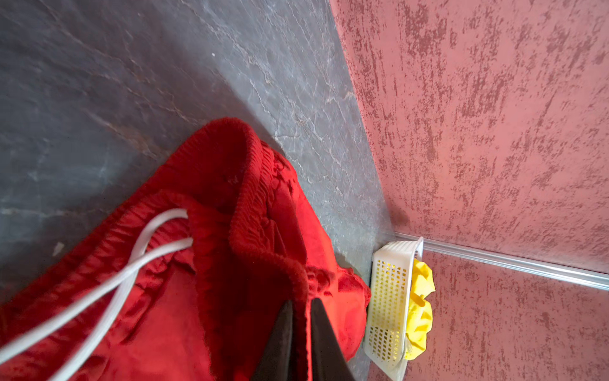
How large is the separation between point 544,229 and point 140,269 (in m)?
0.829

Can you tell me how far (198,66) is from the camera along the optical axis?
0.158 meters

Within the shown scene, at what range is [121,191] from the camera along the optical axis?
0.128 meters

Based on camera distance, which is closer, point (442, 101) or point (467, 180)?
point (442, 101)

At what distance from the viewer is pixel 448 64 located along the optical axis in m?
0.331

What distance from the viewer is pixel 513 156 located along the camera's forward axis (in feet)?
1.343

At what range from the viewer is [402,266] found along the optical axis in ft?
1.795

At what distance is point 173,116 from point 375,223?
0.568 m

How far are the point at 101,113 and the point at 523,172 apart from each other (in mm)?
637

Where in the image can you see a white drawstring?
(179, 245)

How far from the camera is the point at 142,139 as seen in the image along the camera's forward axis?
0.440 ft

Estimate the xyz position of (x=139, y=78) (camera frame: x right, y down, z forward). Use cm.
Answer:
(-9.9, -6.3, 13.0)

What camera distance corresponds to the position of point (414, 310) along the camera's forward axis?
0.527 meters

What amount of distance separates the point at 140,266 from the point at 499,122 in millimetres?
519

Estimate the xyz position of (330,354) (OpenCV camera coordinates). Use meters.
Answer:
(0.008, 0.046, 0.064)

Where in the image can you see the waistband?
(243,197)

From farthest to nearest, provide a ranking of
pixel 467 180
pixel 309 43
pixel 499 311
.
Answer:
pixel 499 311 → pixel 467 180 → pixel 309 43

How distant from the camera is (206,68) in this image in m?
0.163

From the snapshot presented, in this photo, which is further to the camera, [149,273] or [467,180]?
[467,180]
